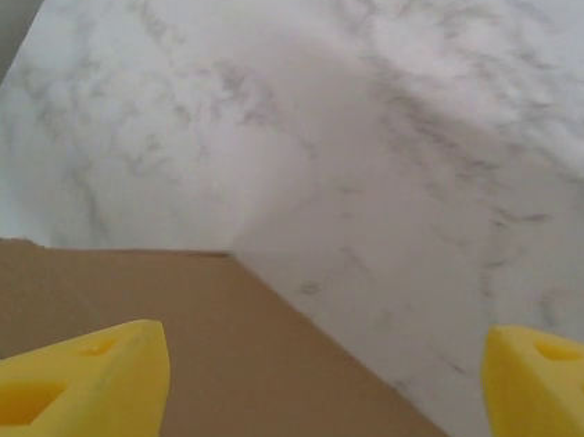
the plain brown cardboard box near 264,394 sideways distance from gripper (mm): 29 left
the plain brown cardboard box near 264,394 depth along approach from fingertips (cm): 11.5
